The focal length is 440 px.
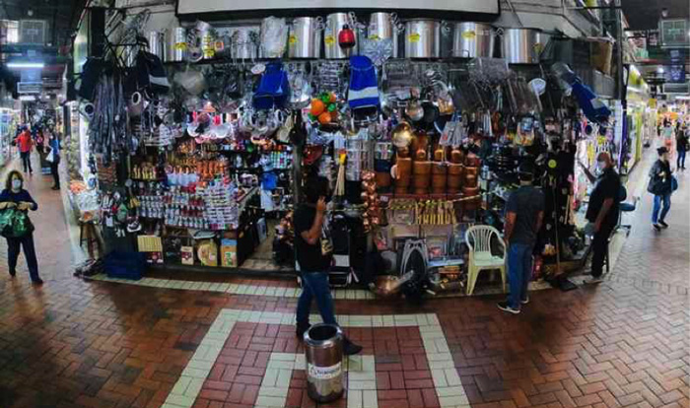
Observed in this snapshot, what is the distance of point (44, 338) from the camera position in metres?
4.98

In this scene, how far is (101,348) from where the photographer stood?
15.7 feet

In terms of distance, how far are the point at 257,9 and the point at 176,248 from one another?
384 cm

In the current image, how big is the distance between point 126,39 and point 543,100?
254 inches

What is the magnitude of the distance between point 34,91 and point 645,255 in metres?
21.1

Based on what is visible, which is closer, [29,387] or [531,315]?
[29,387]

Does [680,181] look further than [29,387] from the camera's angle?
Yes

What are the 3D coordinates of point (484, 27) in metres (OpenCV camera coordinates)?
(2.04, -2.58, 6.49)

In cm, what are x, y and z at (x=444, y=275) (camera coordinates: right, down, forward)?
(139, 100, 623)

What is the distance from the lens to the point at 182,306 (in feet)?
18.9

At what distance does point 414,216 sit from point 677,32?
12790 mm

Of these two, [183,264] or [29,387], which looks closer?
[29,387]

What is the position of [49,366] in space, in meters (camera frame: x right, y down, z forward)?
(-2.95, 1.62, 4.44)

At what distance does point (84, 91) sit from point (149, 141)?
108 centimetres

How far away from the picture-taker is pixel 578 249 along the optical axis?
7453 mm

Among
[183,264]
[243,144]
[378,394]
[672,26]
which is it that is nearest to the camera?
[378,394]

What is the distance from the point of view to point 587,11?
9.34 metres

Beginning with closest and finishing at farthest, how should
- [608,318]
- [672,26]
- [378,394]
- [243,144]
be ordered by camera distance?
[378,394] → [608,318] → [243,144] → [672,26]

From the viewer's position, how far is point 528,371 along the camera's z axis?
4.34 metres

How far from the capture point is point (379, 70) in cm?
614

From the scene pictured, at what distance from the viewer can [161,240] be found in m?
7.05

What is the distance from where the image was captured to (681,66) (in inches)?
762

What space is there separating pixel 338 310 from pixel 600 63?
6184mm
